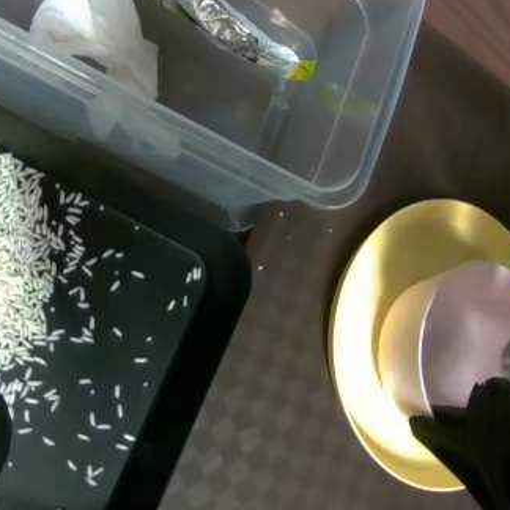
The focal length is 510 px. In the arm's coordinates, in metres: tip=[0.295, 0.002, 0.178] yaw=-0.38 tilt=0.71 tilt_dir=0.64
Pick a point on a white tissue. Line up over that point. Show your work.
White tissue: at (85, 21)
Spot straight below the gripper: (84, 335)
Offset right in the image ≈ -0.013 m
Offset up in the image ≈ 0.153 m
Image right, in the arm's axes = (cos(yaw), sin(yaw)) = (cos(-0.38), sin(-0.38)) = (0.929, -0.371)
Image up, in the arm's axes = (-sin(yaw), cos(yaw)) = (0.371, 0.929)
Move = offset right × image right + offset up × image up = -0.013 × (0.929, -0.371) + 0.153 × (0.371, 0.929) = (0.045, 0.147) m
Target = tip + move = (0.295, 0.002) + (0.045, 0.147) = (0.340, 0.149) m
Distance to move = √(0.045² + 0.147²) = 0.154 m
Lined up already (within 0.02 m)? 0.154 ≥ 0.02, so no
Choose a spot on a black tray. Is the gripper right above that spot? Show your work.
Black tray: at (166, 241)
Spot straight below the gripper: (84, 335)
Offset right in the image ≈ 0.040 m
Offset up in the image ≈ 0.050 m
Image right, in the arm's axes = (cos(yaw), sin(yaw)) = (cos(-0.38), sin(-0.38)) = (0.929, -0.371)
Image up, in the arm's axes = (-sin(yaw), cos(yaw)) = (0.371, 0.929)
Move = offset right × image right + offset up × image up = 0.040 × (0.929, -0.371) + 0.050 × (0.371, 0.929) = (0.056, 0.032) m
Target = tip + move = (0.295, 0.002) + (0.056, 0.032) = (0.351, 0.034) m
Distance to move = √(0.056² + 0.032²) = 0.064 m
Lined up (within 0.02 m)? 0.064 ≥ 0.02, so no
